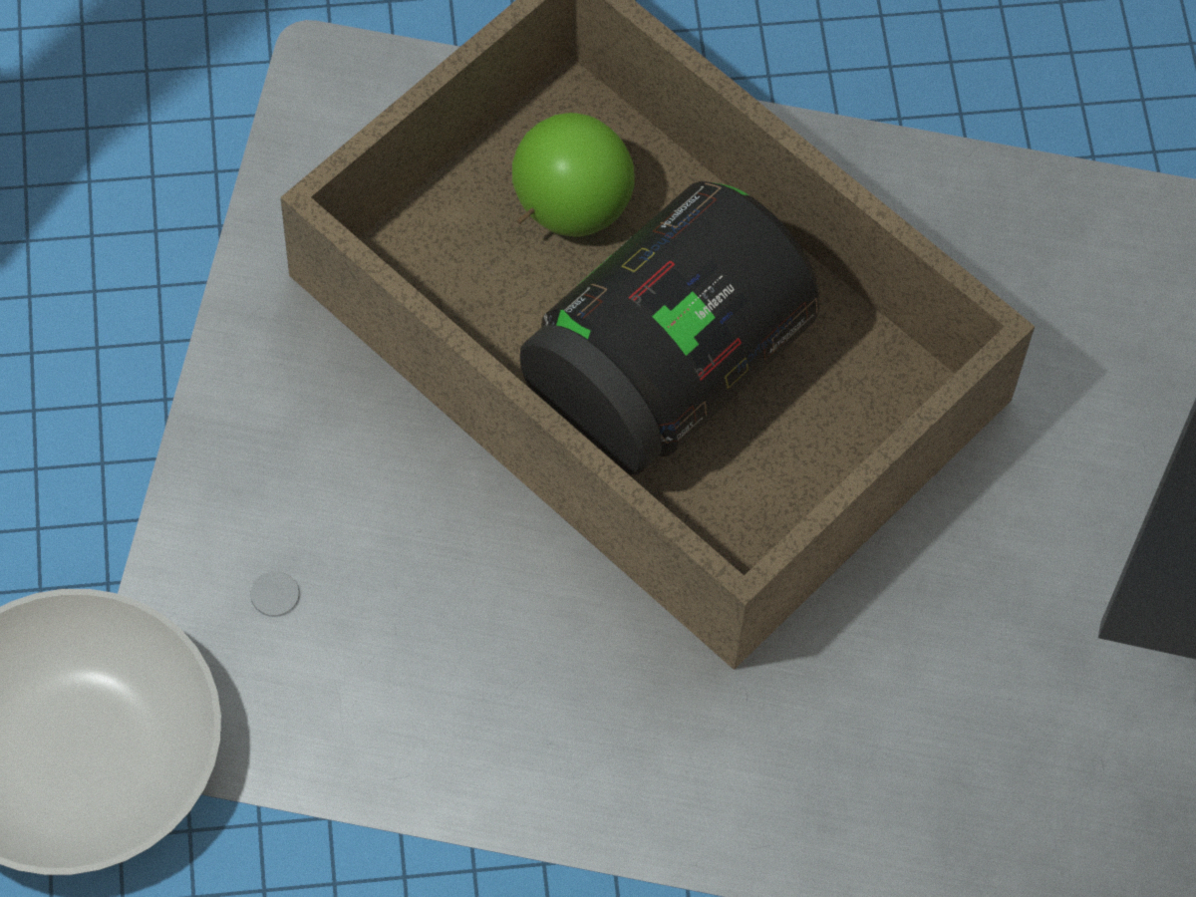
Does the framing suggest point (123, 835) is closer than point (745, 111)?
Yes

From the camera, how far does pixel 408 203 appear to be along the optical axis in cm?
160.7

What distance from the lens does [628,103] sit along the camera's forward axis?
1.64m

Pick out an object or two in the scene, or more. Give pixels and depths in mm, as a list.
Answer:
- jar [673, 324]: 1482 mm

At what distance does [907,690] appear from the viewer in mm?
1500

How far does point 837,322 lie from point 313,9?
0.32m

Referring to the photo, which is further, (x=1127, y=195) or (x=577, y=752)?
(x=1127, y=195)

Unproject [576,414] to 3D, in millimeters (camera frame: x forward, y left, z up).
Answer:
(1513, 10, 16)

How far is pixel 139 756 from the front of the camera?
1.47m

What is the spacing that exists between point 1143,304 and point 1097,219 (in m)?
0.05

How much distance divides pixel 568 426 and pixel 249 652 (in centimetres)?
18.4

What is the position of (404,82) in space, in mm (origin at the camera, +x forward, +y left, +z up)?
(1643, 99, 187)

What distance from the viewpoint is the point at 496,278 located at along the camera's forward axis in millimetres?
1589

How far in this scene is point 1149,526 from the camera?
4.299 ft

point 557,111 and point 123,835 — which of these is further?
point 557,111

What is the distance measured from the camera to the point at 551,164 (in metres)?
1.55

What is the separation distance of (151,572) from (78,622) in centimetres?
4.9

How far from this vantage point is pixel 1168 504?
129.0 centimetres
